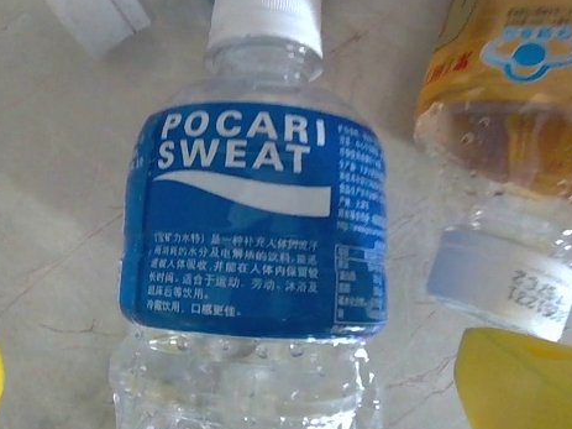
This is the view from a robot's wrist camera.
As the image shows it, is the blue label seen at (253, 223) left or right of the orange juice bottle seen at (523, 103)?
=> left
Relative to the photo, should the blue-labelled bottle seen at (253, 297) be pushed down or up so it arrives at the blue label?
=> up
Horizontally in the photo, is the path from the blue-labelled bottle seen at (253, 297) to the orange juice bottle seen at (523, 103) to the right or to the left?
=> right
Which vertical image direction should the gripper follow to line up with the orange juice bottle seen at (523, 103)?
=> up
